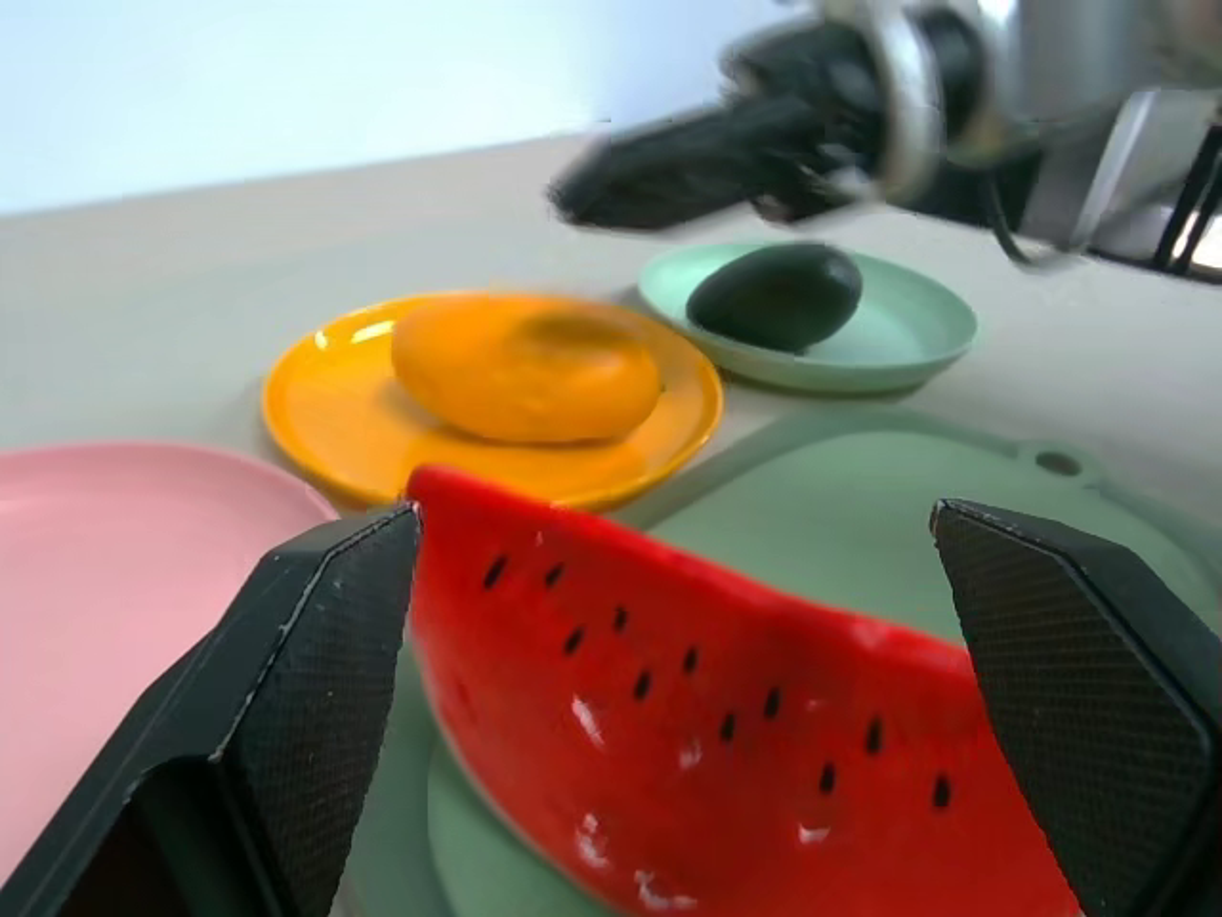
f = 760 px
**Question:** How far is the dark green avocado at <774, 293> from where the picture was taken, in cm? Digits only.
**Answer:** 38.9

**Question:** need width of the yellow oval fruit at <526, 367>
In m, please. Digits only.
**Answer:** 0.063

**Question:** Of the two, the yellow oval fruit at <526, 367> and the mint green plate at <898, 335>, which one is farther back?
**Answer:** mint green plate

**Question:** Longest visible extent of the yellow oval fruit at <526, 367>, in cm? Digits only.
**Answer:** 10.6

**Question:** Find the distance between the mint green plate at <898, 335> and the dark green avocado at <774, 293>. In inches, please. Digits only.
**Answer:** 3.6

